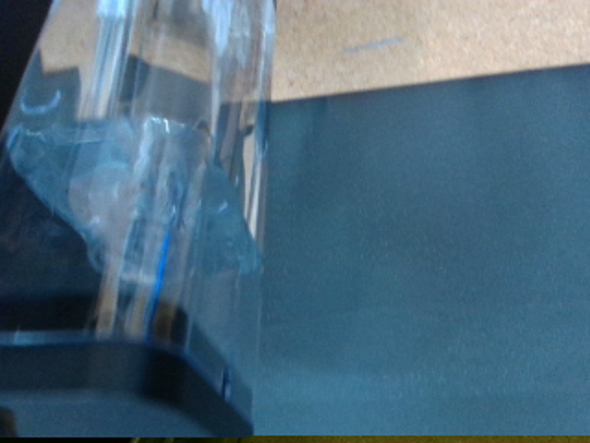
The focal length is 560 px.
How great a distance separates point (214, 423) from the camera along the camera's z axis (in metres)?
0.176

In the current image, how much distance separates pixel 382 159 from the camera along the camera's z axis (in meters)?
0.425

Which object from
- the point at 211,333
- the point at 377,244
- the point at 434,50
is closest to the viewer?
the point at 211,333

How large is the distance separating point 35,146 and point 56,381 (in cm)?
10.0

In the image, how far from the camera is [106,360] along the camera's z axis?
137 millimetres

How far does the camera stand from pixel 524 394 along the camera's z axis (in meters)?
0.318

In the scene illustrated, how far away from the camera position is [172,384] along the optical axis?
146mm

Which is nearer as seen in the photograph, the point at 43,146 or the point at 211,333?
the point at 211,333

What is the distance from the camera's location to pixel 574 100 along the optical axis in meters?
0.423

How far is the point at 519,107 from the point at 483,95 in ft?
0.093

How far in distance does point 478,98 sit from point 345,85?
0.104 m

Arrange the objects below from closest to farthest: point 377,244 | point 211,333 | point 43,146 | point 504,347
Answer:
point 211,333 → point 43,146 → point 504,347 → point 377,244

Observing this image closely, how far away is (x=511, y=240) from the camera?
0.372m

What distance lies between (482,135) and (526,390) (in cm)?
18.9

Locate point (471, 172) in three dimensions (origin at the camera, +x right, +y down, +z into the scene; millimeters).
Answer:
(120, -34, 406)

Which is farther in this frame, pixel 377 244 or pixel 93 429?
pixel 377 244

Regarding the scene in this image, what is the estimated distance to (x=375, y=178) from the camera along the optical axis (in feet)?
1.371

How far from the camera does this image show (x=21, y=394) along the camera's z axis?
0.136m

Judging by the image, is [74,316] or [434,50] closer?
[74,316]

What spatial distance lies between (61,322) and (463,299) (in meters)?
0.266

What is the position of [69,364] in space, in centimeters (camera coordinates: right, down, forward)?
(-5.7, 3.5, 13.7)

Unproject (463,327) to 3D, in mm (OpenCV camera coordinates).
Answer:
(97, 65, 345)

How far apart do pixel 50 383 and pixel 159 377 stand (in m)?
0.025
